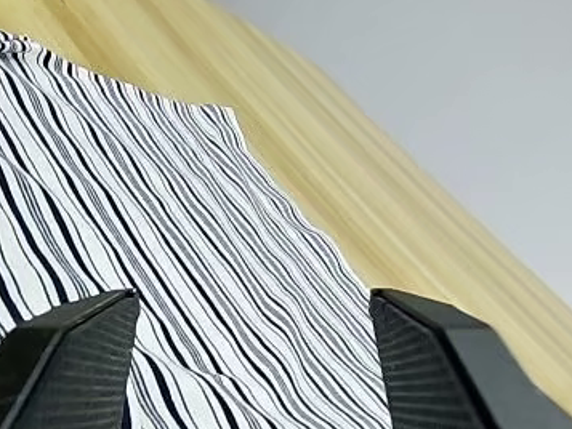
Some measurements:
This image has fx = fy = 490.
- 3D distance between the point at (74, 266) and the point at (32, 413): 14.5 centimetres
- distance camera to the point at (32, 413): 5.7 centimetres
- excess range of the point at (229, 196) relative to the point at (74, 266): 14.6 centimetres
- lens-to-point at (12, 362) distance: 6.4 centimetres
